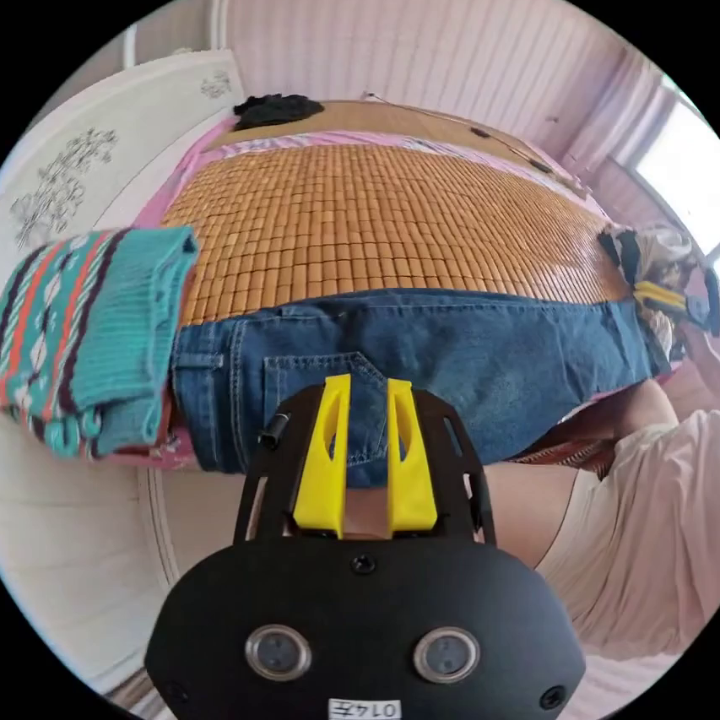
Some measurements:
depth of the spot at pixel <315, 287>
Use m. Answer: Close to 0.381 m.
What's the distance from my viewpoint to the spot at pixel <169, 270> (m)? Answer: 0.220 m or so.
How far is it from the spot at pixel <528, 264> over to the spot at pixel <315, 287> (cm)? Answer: About 51.6 cm apart.
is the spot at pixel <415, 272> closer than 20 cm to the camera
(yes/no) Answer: no
